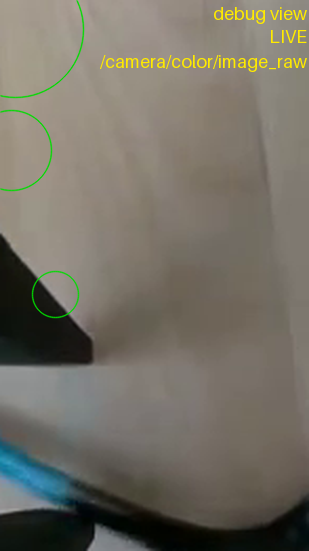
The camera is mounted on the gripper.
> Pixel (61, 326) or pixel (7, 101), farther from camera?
Pixel (7, 101).
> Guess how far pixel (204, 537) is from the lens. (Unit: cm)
About 9.6 centimeters.
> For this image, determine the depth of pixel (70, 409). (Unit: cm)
About 11.5 centimeters.
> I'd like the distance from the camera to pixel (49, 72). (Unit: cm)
About 12.1 centimeters.
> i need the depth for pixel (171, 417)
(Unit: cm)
About 10.2 centimeters.
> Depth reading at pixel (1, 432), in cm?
About 12.4 centimeters.
